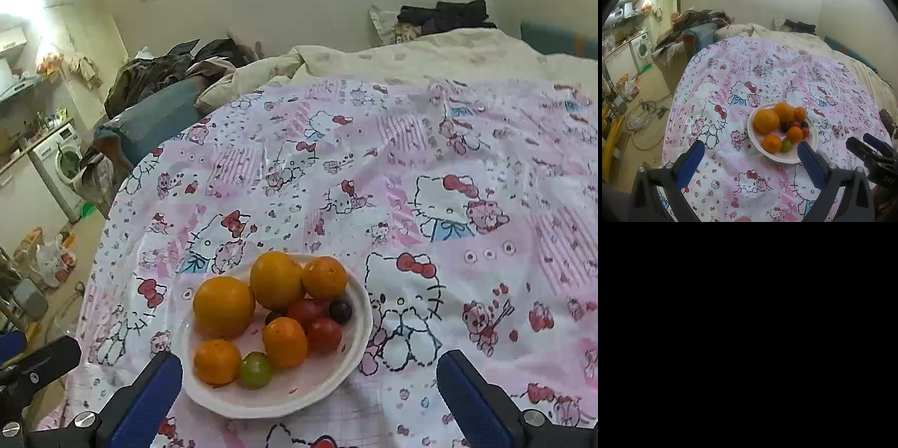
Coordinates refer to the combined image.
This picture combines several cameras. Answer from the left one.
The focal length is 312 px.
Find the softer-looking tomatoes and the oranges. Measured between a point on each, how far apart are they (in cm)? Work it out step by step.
Softer-looking tomatoes: at (324, 335), depth ~ 26.5 cm
Oranges: at (223, 306), depth ~ 28.9 cm
Gap across the image ~ 9.7 cm
Depth gap = 28.9 - 26.5 = 2.4 cm
Distance = sqrt(gap across the image**2 + depth gap**2) = sqrt(9.7**2 + 2.4**2) = 10.0 cm
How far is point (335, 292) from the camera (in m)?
0.292
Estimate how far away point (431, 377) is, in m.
0.222
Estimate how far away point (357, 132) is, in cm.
50.9
